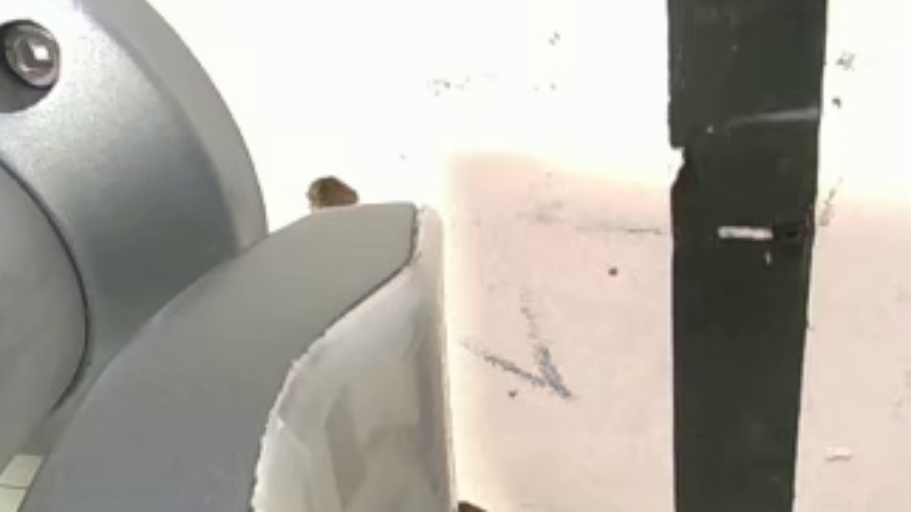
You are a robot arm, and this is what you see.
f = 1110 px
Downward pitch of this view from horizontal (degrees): 54
